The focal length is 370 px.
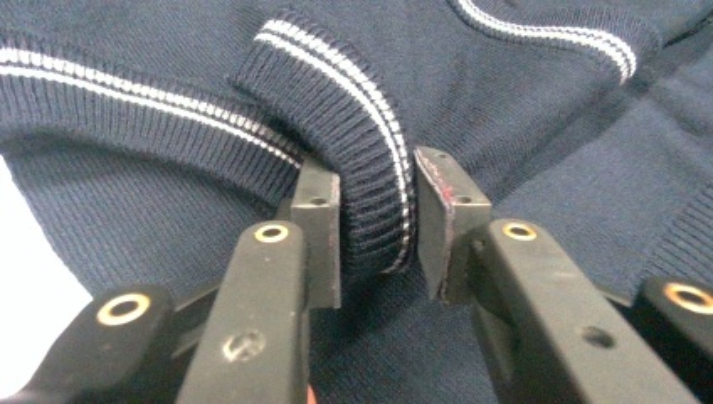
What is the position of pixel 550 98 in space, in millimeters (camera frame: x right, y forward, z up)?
(74, 139, 40)

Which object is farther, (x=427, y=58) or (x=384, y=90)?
(x=427, y=58)

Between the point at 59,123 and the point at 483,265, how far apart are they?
0.388 feet

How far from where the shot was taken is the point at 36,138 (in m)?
0.10

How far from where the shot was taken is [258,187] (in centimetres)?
11.3

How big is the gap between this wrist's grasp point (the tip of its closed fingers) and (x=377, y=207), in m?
0.008

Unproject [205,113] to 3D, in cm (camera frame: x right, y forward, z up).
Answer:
(-4.5, 10.8, 2.6)

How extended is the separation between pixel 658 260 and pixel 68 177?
192mm

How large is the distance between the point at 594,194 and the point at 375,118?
94mm

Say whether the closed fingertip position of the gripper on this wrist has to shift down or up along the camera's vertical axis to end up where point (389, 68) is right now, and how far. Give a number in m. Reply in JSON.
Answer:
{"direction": "up", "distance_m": 0.046}

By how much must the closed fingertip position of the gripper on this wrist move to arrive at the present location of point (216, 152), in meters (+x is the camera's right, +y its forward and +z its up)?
(-0.047, 0.002, 0.010)

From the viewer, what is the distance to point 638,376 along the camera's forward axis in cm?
4.6

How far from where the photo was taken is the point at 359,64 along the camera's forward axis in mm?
106

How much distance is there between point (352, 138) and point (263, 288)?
55 millimetres

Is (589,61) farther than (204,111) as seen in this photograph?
Yes

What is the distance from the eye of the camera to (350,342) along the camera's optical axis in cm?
11.4

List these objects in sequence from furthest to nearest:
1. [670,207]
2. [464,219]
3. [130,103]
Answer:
[670,207], [130,103], [464,219]

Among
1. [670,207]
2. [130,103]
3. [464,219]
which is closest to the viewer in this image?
[464,219]

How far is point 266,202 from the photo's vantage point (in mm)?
116

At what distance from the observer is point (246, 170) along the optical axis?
11.2 centimetres

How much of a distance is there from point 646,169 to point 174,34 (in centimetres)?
18.5

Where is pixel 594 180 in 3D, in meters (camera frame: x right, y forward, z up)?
(0.093, 0.141, 0.008)

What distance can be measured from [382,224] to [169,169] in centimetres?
6.7

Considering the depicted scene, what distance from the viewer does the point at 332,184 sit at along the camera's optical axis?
0.10m

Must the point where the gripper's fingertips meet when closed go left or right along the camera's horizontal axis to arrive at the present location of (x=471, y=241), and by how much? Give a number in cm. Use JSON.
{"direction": "right", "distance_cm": 2.2}

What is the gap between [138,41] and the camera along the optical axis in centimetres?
11.7

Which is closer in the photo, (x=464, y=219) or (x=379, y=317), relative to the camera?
(x=464, y=219)
